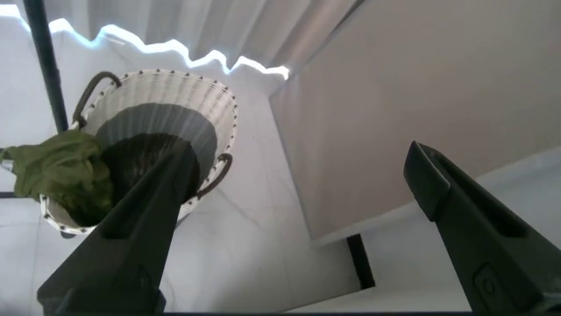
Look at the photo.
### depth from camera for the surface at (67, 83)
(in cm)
106

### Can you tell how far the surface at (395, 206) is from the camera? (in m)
0.97

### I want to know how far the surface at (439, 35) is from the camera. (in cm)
88

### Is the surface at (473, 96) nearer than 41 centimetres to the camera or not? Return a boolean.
false

